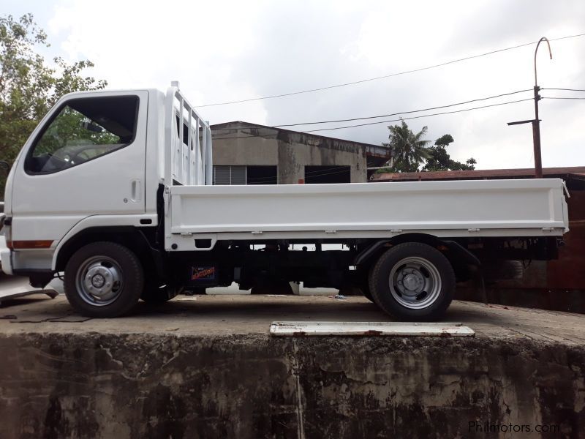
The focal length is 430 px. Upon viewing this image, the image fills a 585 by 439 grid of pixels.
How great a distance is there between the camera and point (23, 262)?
4.41 m

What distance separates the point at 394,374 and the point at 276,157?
52.6 ft

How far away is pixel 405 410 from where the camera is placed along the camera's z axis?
10.9 feet

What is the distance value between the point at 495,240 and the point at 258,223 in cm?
244

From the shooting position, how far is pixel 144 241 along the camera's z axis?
173 inches

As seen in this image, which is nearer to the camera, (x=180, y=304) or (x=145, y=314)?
(x=145, y=314)

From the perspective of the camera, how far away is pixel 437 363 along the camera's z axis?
3408 millimetres

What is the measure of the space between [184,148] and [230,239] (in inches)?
60.4

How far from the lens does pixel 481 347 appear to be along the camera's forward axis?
344 centimetres

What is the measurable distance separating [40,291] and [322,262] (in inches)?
162

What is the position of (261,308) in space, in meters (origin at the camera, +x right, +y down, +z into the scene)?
(-0.40, 1.13, 5.53)

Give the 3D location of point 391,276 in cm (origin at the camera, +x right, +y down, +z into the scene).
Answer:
(98, 57, 428)

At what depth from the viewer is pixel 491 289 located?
8641 mm

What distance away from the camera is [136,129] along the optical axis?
4422 mm

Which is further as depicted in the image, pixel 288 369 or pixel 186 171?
pixel 186 171

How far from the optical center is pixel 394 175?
14.3 m

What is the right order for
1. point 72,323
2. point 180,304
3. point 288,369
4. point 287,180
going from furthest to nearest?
point 287,180
point 180,304
point 72,323
point 288,369

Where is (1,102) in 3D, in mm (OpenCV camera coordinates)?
(-7833, -3163, 11664)

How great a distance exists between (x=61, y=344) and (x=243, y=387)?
1.52 meters

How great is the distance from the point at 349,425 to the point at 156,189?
280 centimetres

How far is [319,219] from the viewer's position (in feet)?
14.0

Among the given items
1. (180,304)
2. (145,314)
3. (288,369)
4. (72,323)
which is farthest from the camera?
(180,304)

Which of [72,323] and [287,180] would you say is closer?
[72,323]
